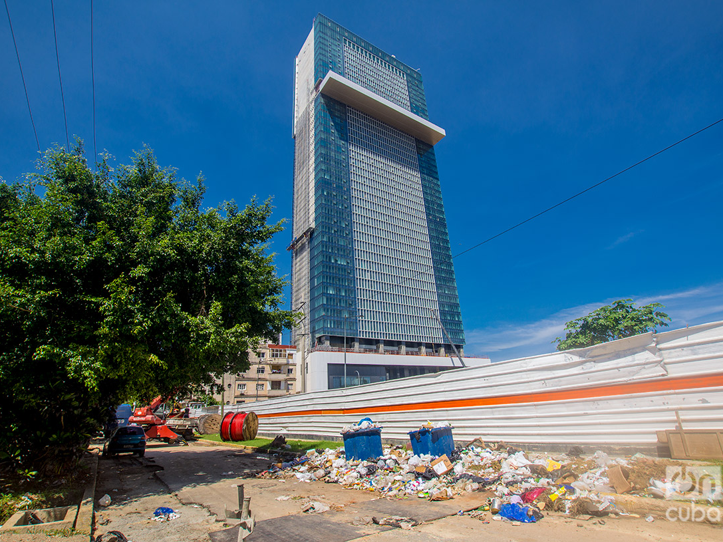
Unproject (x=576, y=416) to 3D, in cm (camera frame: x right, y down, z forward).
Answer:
(526, 357, 883)

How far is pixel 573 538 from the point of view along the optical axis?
4799 millimetres

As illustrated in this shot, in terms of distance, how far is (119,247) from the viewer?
32.7 feet

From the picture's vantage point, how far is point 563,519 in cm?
556

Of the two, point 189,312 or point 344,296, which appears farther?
point 344,296

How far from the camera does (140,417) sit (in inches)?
1207

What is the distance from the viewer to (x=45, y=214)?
9840mm

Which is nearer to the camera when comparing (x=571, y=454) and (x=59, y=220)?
(x=571, y=454)

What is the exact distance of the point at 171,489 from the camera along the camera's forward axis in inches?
394

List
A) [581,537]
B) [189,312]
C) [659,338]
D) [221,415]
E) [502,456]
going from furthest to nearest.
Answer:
[221,415] > [189,312] > [502,456] > [659,338] > [581,537]

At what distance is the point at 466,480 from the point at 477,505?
4.41 feet

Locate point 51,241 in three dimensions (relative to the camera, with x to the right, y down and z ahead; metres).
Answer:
(-7.61, -0.73, 9.03)

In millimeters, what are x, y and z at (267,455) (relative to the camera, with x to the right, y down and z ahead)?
(-4345, 8532, 16815)

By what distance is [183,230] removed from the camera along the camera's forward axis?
1244 centimetres

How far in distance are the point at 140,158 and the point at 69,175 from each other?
8.87ft

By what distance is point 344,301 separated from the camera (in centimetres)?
7861

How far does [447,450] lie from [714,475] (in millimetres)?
5536

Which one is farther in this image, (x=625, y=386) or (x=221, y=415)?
(x=221, y=415)

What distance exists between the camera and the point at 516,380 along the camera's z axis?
33.6ft

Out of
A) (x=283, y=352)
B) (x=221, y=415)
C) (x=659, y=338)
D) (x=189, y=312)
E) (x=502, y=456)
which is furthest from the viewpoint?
(x=283, y=352)

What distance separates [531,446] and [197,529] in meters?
8.06

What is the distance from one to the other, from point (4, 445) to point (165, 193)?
8324 mm

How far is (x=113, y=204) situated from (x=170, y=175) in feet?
9.66
